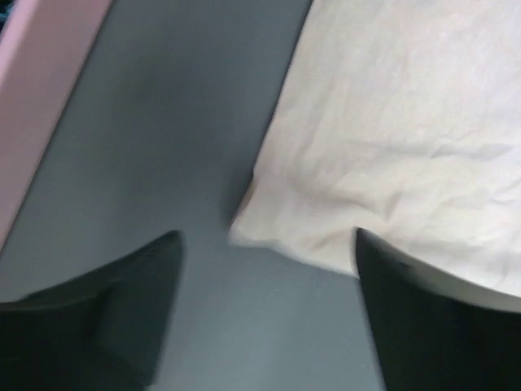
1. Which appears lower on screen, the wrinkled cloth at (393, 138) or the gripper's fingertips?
the gripper's fingertips
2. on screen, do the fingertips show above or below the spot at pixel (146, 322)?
above
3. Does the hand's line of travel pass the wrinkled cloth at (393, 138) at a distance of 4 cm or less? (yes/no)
no
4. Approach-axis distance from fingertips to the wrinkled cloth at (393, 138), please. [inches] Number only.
3.8
